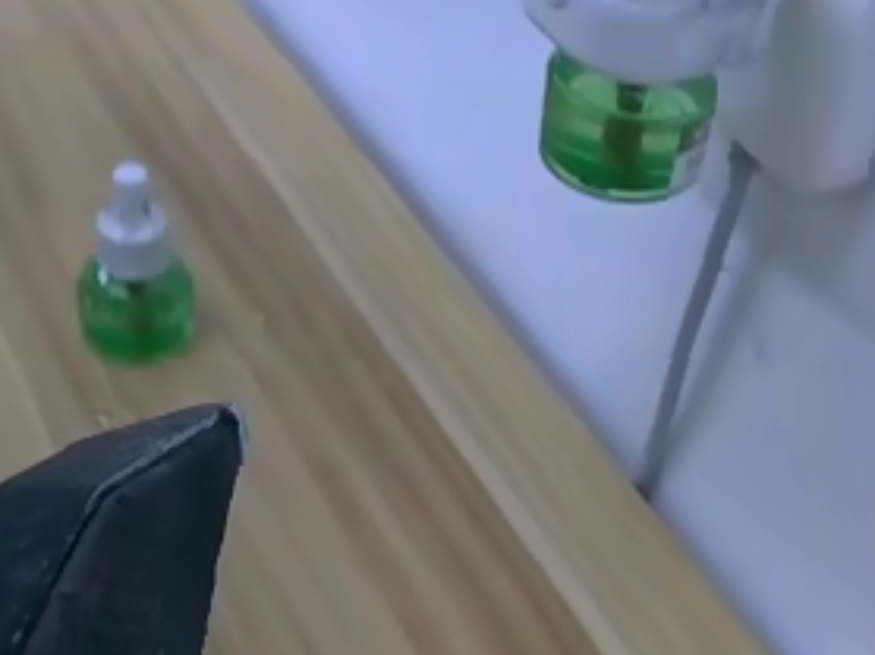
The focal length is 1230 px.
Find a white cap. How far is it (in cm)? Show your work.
Pixel: (136, 253)
Edges: (136, 162), (136, 281)
Size in the image = 281 - 162 = 119 px
Actual size ≈ 4.5 cm
Depth = focal length * actual size / size in the image = 1230 * 4.5 / 119 = 46.5 cm
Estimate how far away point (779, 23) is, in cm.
32.7
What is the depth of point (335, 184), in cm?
58.6
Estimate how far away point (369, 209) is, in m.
0.574
